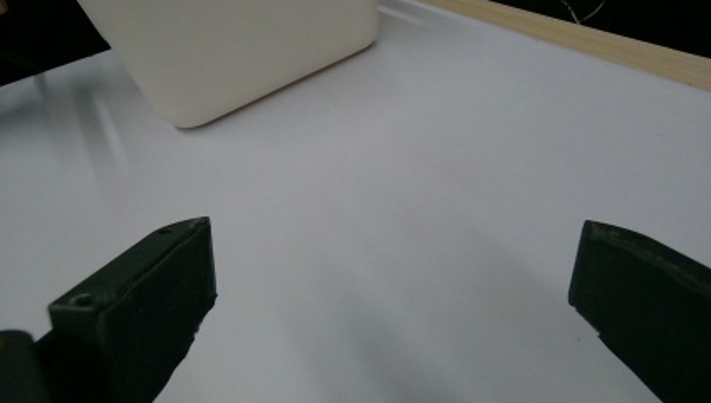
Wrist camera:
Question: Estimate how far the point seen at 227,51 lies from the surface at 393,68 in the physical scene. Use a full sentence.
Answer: The estimated distance from the point seen at 227,51 to the surface at 393,68 is 15.8 cm.

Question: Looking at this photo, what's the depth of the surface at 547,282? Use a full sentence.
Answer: The distance between the camera and the surface at 547,282 comes out to 18.9 cm.

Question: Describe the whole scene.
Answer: Two dark gripper jaws reach in from the left and right over a plain, pale surface. A smooth off-white object with rounded corners stands near the top, partly cut off by the frame. A light wooden edge runs along the upper right, with a dark background beyond it.

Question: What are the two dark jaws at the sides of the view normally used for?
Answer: Gripping and holding objects.

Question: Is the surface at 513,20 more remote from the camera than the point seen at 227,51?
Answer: Yes

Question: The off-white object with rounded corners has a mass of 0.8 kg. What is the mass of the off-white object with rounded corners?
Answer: 0.8 kg

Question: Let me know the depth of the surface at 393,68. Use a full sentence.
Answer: Looking through the camera, the surface at 393,68 is about 36.4 cm away.

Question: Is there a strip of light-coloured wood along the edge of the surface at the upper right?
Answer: Yes, a pale wooden strip runs along that edge.

